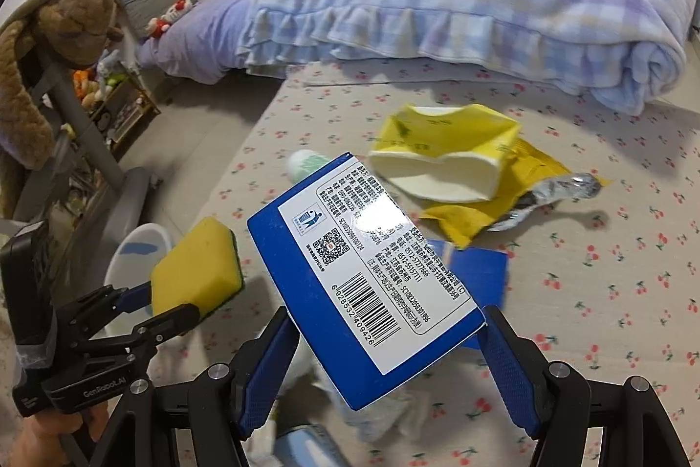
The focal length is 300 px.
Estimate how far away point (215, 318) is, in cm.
24.1
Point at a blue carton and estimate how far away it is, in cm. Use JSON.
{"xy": [367, 279], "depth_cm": 10.4}
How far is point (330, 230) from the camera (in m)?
0.113
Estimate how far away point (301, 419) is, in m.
0.189
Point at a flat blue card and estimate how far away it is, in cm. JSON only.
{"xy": [477, 275], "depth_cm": 19.7}
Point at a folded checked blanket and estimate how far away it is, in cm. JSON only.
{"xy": [460, 10], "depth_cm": 23.1}
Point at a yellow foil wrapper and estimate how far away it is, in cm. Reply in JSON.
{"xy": [529, 191], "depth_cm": 20.8}
